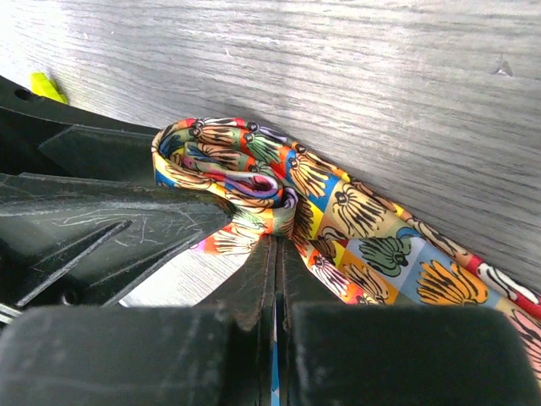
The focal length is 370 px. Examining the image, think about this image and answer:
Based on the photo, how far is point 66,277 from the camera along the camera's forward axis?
144mm

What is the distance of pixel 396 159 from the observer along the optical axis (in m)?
0.108

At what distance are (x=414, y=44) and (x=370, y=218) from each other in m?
0.050

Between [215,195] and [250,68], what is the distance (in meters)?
0.049

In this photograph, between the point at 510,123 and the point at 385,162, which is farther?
the point at 385,162

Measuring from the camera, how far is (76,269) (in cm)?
14.2

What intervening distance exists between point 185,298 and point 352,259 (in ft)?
0.628

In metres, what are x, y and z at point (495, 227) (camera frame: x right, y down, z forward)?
(0.061, 0.007, 0.095)

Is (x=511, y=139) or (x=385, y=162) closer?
(x=511, y=139)

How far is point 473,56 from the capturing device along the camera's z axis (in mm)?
83

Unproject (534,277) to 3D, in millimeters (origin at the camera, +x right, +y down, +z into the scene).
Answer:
(70, 20, 93)

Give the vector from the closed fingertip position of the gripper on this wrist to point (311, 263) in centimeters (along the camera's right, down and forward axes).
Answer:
(1.3, 0.5, -1.3)

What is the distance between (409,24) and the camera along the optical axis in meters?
0.090

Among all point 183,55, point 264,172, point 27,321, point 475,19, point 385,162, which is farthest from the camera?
point 183,55

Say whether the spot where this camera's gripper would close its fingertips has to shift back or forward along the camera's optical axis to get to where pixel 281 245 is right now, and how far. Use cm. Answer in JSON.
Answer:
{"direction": "back", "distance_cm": 1.9}

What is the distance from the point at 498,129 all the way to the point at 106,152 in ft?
0.443

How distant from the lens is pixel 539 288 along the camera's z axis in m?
0.094

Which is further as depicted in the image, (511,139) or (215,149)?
(215,149)

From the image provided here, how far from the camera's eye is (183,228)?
13.4cm

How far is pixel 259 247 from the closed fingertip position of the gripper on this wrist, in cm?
2.3

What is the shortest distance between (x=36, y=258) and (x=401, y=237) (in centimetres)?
12.7

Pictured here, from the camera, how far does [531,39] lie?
0.244 feet

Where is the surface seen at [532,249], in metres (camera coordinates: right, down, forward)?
(0.068, 0.012, 0.091)

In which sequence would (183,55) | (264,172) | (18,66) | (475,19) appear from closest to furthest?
1. (475,19)
2. (264,172)
3. (183,55)
4. (18,66)

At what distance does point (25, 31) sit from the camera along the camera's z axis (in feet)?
0.938

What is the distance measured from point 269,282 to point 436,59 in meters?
0.070

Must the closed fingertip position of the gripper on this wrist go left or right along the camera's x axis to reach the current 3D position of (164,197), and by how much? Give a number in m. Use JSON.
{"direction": "left", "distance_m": 0.038}
